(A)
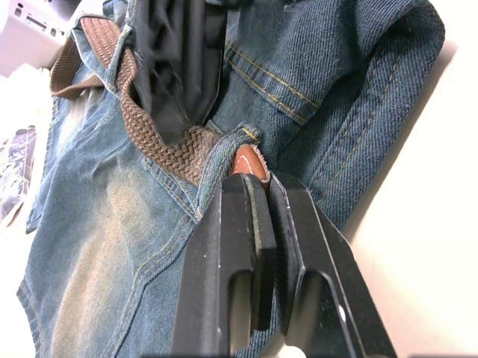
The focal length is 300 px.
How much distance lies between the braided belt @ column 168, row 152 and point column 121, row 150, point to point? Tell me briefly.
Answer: My estimate is 89mm.
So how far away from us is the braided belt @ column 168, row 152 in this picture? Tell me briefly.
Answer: 146mm.
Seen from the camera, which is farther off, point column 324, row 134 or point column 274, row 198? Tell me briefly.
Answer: That would be point column 324, row 134.
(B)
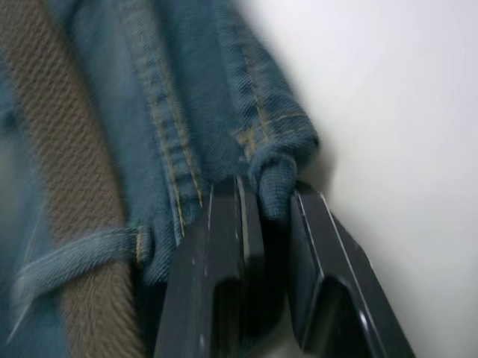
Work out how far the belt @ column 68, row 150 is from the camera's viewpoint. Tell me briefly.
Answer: The camera is 105mm from the belt @ column 68, row 150.
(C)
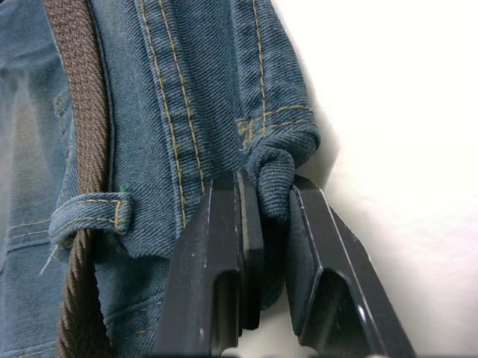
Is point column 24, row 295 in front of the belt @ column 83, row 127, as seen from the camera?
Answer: no
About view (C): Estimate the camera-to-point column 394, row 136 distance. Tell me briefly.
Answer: Its depth is about 86mm.
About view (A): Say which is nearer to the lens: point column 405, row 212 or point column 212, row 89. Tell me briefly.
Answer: Point column 405, row 212, I think.
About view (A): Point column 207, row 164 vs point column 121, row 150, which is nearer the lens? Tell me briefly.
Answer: The closer one is point column 207, row 164.
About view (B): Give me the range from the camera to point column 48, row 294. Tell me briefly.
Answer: Close to 88mm.
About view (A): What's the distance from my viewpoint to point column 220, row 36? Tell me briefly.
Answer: Point column 220, row 36 sits about 151mm away.
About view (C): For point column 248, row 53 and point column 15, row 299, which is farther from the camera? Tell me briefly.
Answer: Point column 15, row 299, I'd say.
